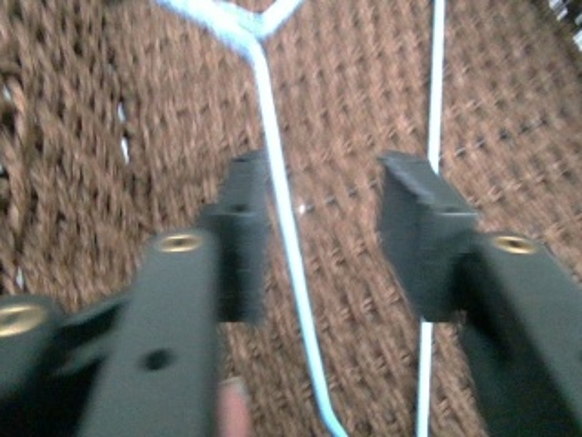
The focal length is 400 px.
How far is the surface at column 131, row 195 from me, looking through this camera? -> 191 mm
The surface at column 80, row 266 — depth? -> 123 mm
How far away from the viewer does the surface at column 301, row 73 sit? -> 217 mm
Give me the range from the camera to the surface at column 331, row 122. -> 207 mm
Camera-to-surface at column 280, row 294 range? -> 182 mm
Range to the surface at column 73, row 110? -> 145 mm
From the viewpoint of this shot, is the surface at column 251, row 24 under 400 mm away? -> Yes
